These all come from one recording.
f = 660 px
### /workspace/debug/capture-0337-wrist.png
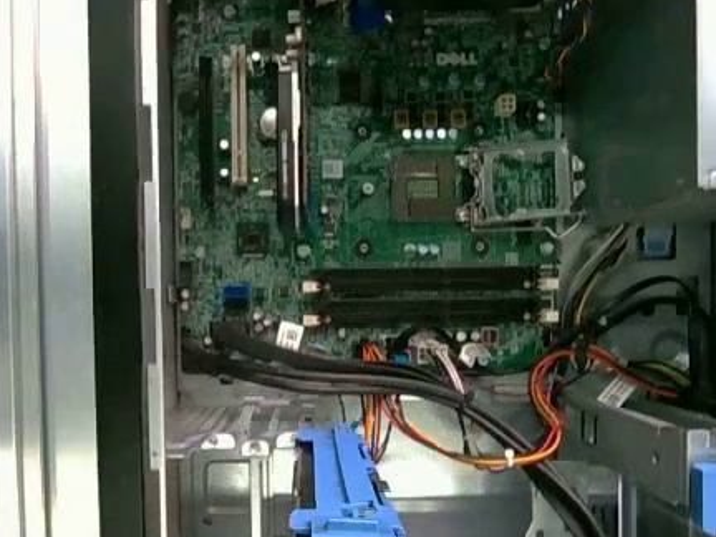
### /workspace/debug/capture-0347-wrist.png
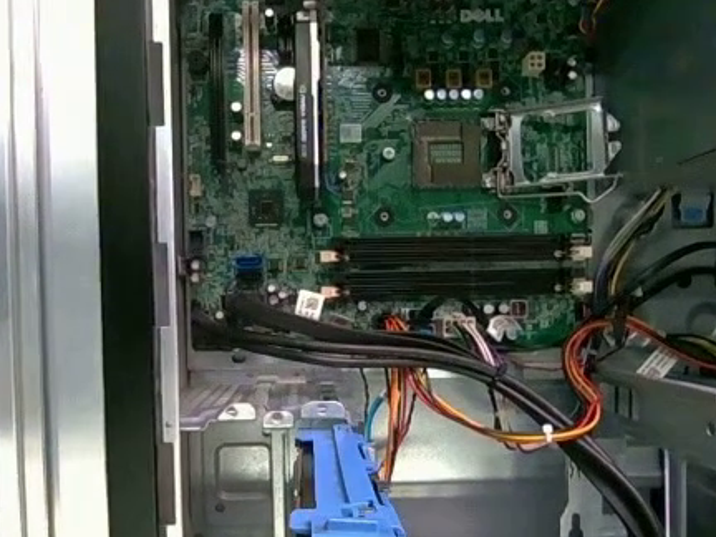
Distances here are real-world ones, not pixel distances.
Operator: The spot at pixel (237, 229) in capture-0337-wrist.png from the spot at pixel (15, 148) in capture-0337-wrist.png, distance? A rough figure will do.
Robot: approximately 0.16 meters
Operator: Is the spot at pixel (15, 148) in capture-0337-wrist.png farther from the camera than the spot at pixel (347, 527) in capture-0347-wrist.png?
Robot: yes
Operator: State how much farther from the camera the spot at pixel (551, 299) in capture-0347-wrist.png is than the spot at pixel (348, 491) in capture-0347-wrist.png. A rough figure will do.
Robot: approximately 0.24 meters
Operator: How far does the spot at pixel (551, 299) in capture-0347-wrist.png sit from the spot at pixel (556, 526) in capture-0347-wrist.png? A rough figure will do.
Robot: approximately 0.15 meters
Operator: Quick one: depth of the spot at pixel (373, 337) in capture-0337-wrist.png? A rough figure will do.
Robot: approximately 0.42 meters
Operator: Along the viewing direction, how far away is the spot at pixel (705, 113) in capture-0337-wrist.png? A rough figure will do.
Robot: approximately 0.30 meters
